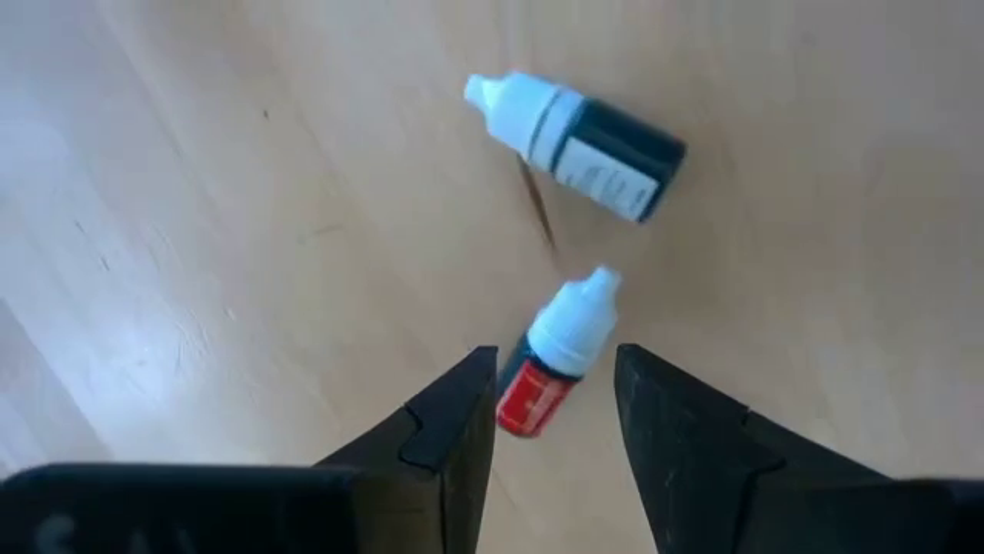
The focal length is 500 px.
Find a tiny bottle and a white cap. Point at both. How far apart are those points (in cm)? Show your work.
Tiny bottle: at (609, 156), depth ≈ 10.5 cm
White cap: at (572, 328), depth ≈ 12.1 cm
Gap in the image plane ≈ 3.8 cm
Depth gap = 12.1 − 10.5 = 1.6 cm
Straight-line distance = √(gap in the image plane² + depth gap²) = √(3.8² + 1.6²) = 4.1 cm
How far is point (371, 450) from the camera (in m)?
0.063
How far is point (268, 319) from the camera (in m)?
0.167
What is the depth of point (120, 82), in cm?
16.0
